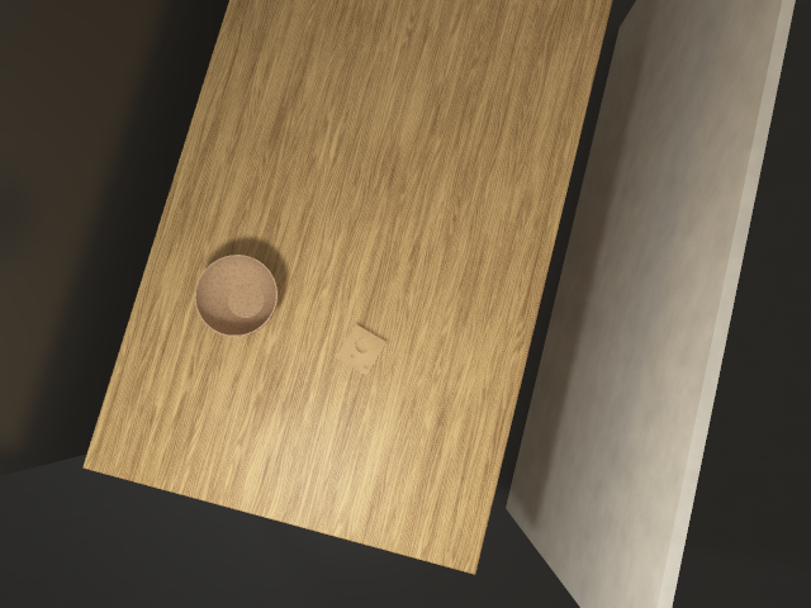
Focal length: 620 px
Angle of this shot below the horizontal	84°
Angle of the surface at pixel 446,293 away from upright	90°
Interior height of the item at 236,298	7.0 cm
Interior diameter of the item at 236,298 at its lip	14.3 cm
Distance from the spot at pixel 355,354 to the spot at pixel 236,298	25.2 cm
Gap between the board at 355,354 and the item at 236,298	13.9 cm
